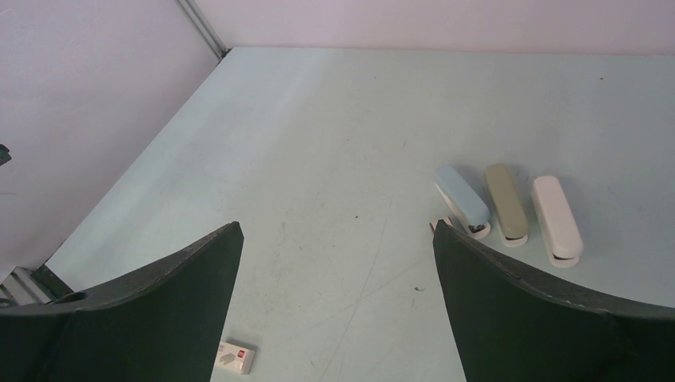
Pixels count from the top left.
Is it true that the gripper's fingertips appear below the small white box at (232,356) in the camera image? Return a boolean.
false
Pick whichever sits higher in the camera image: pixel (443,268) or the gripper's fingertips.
the gripper's fingertips
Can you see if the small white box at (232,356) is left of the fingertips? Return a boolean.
true
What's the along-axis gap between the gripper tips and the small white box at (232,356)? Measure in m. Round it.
about 0.03 m
